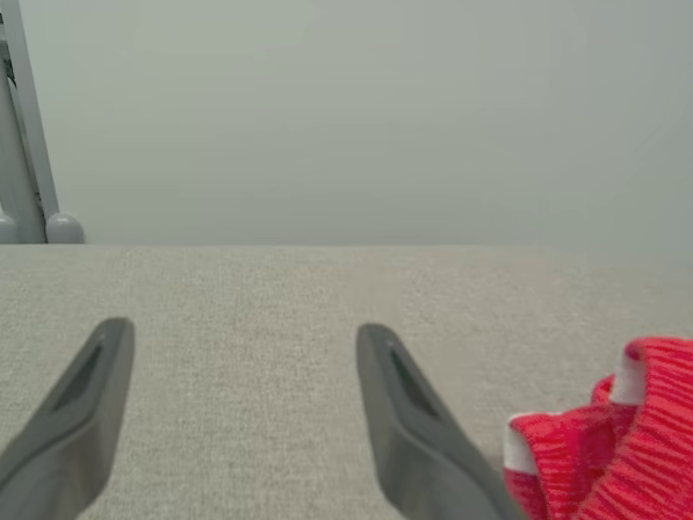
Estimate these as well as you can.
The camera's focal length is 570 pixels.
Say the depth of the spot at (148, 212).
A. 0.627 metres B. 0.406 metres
A. 0.627 metres
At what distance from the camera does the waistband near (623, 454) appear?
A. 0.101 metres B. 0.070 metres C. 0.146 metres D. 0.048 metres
C. 0.146 metres
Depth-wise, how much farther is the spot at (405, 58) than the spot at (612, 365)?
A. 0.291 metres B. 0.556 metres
A. 0.291 metres
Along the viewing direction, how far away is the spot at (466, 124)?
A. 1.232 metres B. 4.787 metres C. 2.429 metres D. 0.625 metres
D. 0.625 metres
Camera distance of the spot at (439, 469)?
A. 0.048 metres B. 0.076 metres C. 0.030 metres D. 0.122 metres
B. 0.076 metres
